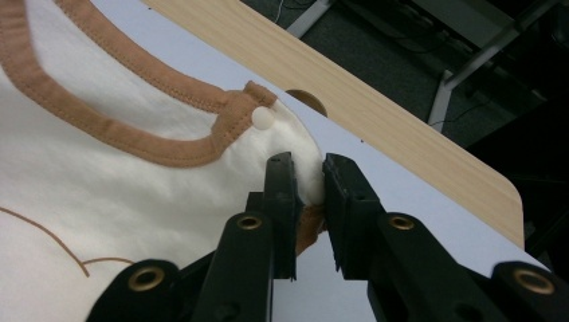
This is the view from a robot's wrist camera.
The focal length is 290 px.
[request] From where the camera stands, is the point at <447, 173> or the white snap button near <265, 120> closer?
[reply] white snap button near <265, 120>
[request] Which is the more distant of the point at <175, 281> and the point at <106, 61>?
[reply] point at <106, 61>
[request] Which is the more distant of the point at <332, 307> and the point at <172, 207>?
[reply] point at <332, 307>
